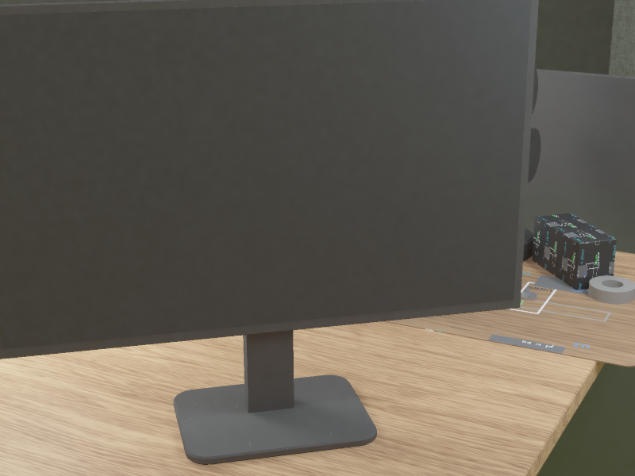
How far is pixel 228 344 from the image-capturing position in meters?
1.513

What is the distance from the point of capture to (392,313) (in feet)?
4.257

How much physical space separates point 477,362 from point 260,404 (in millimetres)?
318

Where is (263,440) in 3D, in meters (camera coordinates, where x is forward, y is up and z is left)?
(1.244, -0.228, 0.061)

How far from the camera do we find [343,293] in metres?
1.274

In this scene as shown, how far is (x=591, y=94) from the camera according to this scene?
6.334 ft

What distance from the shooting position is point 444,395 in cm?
136.9

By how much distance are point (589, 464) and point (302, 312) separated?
3.566 ft

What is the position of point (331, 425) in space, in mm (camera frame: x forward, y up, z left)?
(1277, -216, -16)

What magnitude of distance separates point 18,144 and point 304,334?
552mm

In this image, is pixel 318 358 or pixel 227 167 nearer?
pixel 227 167

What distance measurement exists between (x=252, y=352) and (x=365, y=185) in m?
0.235

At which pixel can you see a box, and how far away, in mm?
(572, 249), 1688 mm

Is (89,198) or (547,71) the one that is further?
(547,71)

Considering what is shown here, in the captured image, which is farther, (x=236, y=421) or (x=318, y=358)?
(x=318, y=358)

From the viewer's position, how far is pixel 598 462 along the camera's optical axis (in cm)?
213.3

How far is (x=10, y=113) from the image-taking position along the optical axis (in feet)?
3.683

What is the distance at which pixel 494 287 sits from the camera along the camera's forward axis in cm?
131.7
